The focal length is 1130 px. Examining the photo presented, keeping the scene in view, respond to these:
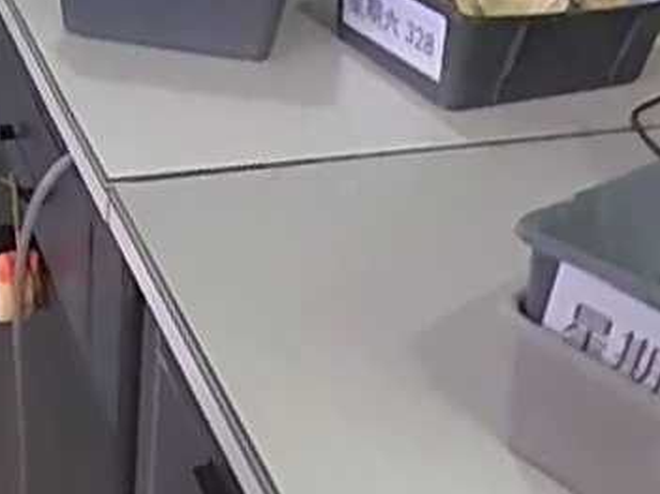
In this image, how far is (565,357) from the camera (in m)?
0.395

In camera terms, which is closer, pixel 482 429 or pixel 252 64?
pixel 482 429

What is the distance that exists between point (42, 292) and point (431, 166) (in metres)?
0.380

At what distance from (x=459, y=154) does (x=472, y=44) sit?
7.4 cm

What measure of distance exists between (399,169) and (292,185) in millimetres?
63

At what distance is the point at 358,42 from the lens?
2.440ft

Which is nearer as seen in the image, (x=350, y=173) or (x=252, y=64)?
(x=350, y=173)

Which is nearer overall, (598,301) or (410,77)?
(598,301)

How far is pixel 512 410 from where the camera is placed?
1.369 ft

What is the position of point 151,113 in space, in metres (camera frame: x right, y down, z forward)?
(-0.100, -0.075, 0.632)

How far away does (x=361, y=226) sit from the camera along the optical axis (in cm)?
59.0

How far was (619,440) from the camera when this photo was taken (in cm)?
39.1

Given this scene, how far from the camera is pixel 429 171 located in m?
0.617

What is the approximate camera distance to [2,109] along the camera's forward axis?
3.097 ft

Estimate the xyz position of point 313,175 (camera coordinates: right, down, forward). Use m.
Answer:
(-0.009, -0.038, 0.598)

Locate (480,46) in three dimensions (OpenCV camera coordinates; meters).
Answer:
(0.088, -0.118, 0.663)

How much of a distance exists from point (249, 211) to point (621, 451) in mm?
251

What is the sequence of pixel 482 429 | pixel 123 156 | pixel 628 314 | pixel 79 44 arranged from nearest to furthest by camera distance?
pixel 628 314 → pixel 482 429 → pixel 123 156 → pixel 79 44

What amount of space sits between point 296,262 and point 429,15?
187 millimetres

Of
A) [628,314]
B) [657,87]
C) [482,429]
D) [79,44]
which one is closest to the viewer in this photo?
[628,314]

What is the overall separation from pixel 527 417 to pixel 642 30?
1.279 ft

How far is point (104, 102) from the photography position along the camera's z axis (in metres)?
0.629

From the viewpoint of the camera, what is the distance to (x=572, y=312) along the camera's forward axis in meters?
0.385
